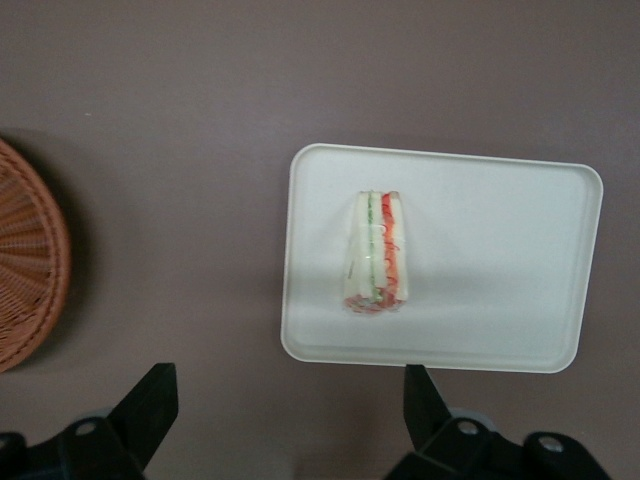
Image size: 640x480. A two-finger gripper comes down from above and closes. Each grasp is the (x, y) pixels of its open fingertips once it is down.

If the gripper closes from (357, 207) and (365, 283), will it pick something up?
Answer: No

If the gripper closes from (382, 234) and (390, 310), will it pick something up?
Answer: Yes

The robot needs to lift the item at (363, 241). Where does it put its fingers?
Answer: [[339, 272], [420, 257]]

